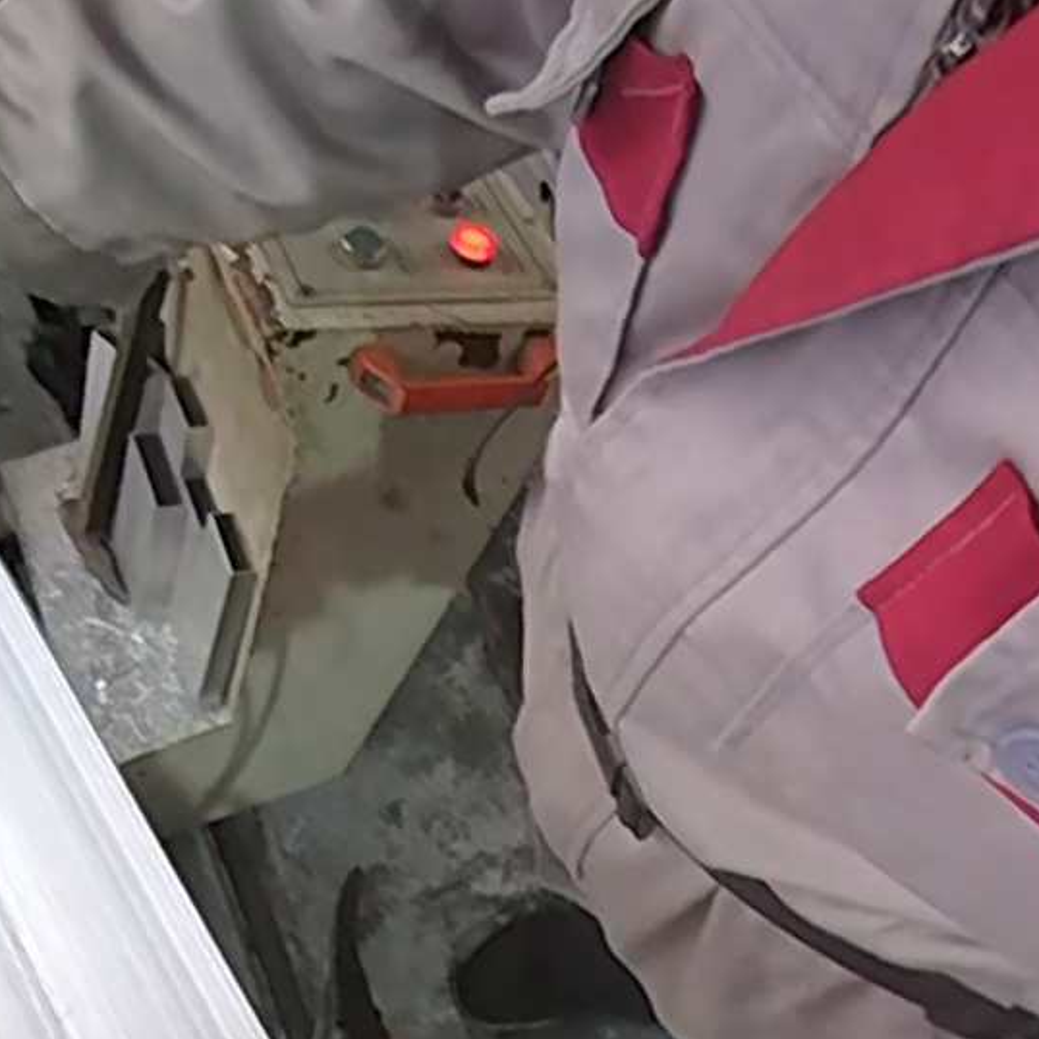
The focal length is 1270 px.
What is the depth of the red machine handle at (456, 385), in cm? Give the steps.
Edges: (352, 382), (556, 368)
Physical span ~ 12.8 cm
Span in pixels = sqrt((556 - 352)**2 + (382 - 368)**2) = 204 px
Distance from the camera = focal length * physical span / span in pixels = 1270 * 12.8 / 204 = 79.7 cm
